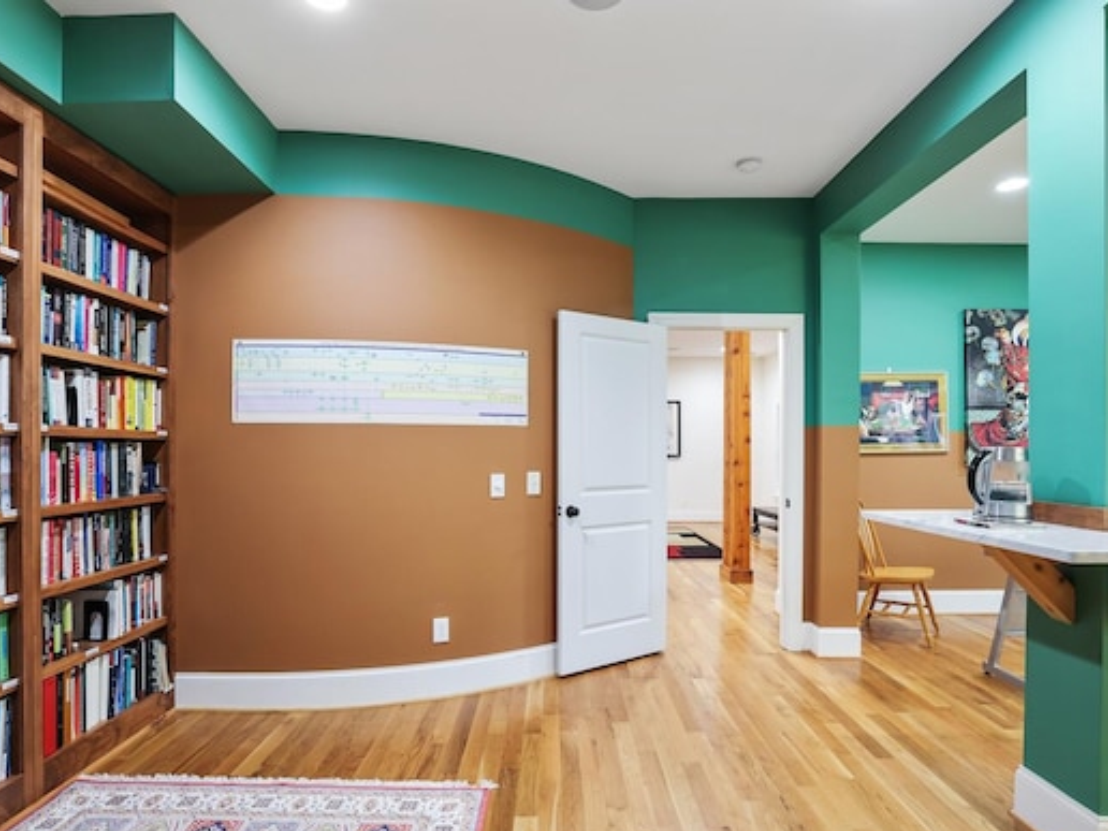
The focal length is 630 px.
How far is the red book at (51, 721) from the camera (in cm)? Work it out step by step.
Edges: (50, 677), (50, 755)
True size ≈ 28.9 cm
Size in pixels = 755 − 677 = 78 px
Distance = focal length × true size / size in pixels = 630 × 28.9 / 78 = 233.4 cm
